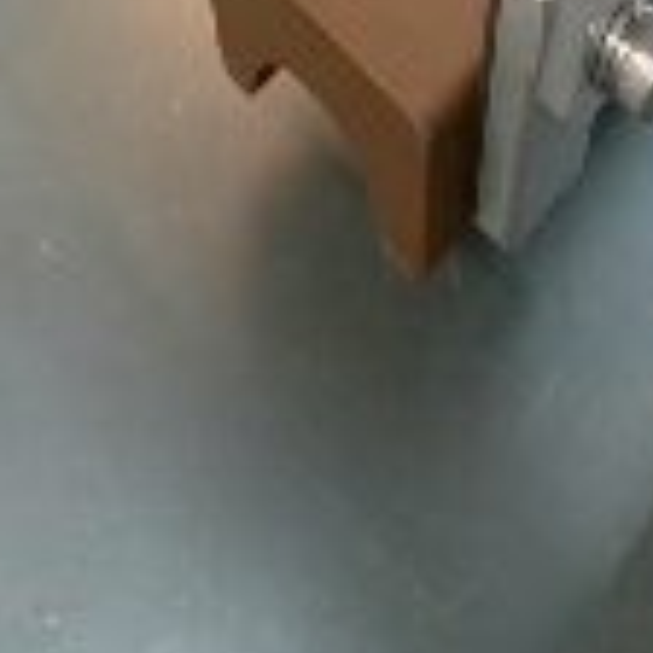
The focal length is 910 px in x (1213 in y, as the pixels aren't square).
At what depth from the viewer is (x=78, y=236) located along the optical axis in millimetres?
164

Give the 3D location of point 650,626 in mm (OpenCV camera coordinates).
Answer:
(42, 29, 120)

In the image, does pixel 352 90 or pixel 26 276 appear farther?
pixel 26 276

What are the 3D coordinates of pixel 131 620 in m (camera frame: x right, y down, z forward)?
(-0.029, 0.033, 0.139)

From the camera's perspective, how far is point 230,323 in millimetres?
157

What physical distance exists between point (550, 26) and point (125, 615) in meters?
0.09

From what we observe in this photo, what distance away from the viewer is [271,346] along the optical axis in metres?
0.15

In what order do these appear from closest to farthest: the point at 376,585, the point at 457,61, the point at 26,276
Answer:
the point at 457,61
the point at 376,585
the point at 26,276

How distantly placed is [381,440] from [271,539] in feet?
0.07

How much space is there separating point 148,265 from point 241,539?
4.2cm

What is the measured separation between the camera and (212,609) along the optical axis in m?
0.14

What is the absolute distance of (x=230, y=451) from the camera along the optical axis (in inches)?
5.83

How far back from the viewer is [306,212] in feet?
0.54

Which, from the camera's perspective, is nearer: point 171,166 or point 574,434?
point 574,434

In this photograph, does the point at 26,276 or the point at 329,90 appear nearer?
the point at 329,90

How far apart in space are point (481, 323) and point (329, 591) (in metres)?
0.04

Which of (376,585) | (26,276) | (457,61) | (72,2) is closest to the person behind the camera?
(457,61)

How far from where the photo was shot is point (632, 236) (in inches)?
6.30

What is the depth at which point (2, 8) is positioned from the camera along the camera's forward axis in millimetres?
186

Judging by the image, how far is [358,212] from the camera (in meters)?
0.16

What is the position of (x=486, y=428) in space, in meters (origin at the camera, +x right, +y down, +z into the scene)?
(0.026, 0.012, 0.148)

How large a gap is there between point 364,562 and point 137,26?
0.10m

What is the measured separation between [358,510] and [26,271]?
0.07m
